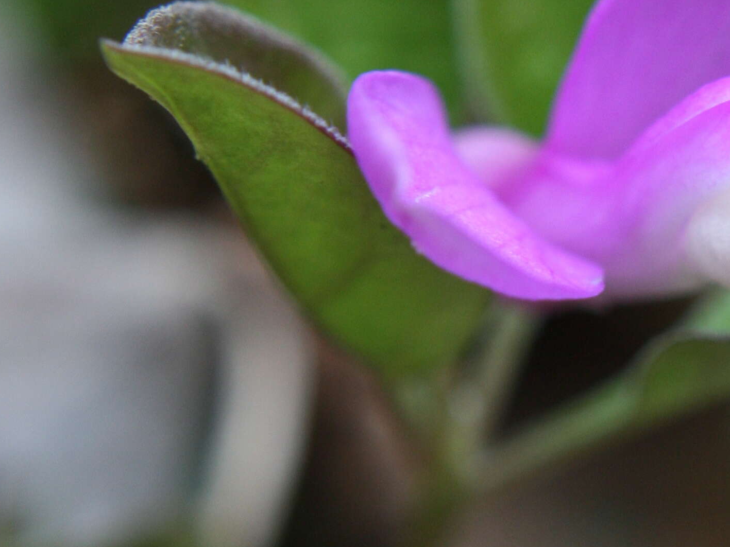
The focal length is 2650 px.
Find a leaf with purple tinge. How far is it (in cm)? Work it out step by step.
Pixel: (300, 182)
Opposite edges: (159, 10), (440, 366)
Span in the image = √((440 − 159)² + (366 − 10)²) = 454 px
True span ≈ 1.6 cm
Distance from the camera = focal length × true span / span in the image = 2650 × 1.6 / 454 = 9.3 cm
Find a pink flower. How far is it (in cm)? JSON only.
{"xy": [702, 104], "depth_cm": 9.3}
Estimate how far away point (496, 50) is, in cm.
11.2
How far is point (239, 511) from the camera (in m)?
0.15
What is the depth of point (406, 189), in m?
0.09
